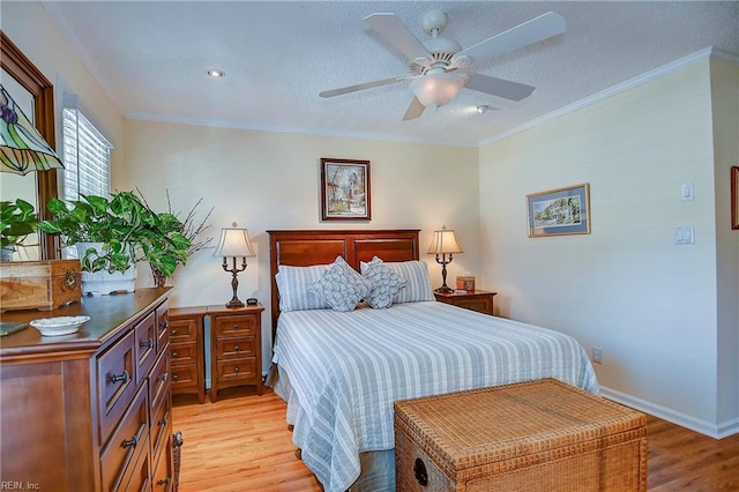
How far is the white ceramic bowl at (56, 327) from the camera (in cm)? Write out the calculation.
Endpoints: (29, 325), (89, 319)
Physical size: about 12.7 cm
Apparent size = sqrt((89 - 29)^2 + (325 - 319)^2) = 60 px
Focal length: about 400 px
Distance from the camera = focal length * physical size / apparent size = 400 * 12.7 / 60 = 84.7 cm
